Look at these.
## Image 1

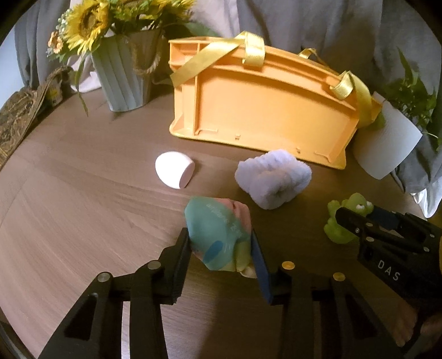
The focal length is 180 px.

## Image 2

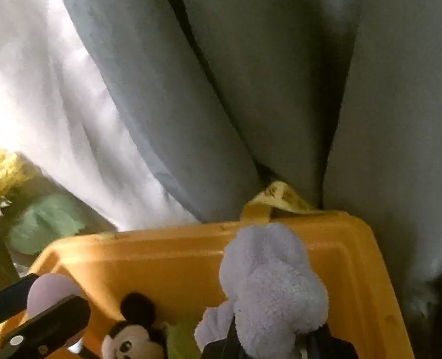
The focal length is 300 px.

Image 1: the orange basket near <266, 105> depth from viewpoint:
20.2 cm.
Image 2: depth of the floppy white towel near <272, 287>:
8.3 cm.
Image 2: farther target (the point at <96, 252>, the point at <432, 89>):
The point at <96, 252>.
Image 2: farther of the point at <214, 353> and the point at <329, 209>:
The point at <329, 209>.
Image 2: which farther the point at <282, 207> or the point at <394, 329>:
The point at <282, 207>.
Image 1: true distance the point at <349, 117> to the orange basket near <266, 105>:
12.1 cm.
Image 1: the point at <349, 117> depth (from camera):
18.2 cm.
